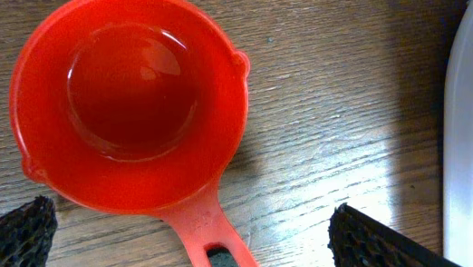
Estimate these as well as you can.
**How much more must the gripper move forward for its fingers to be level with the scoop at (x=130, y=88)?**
Approximately 0.020 metres.

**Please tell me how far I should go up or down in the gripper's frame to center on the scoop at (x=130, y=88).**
Up: 0.037 metres.

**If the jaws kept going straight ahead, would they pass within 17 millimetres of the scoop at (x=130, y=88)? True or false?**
false

